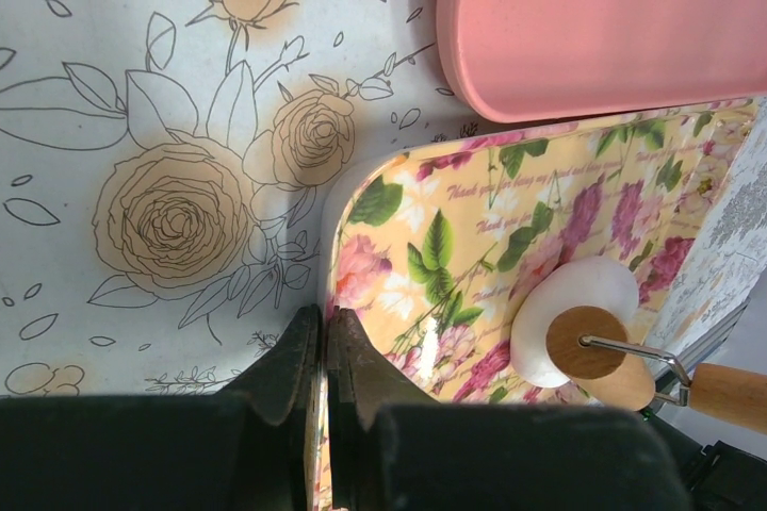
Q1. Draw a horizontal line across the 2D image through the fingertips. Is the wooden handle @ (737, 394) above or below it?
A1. The wooden handle @ (737, 394) appears below the fingertips in the 2D image.

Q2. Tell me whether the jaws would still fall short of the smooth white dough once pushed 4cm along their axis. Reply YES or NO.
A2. YES

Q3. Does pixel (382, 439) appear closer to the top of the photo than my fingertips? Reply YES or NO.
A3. NO.

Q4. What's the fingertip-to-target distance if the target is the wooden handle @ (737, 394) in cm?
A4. 18.6cm away.

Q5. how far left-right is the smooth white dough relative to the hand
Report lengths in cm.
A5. My estimate is 12.7cm right.

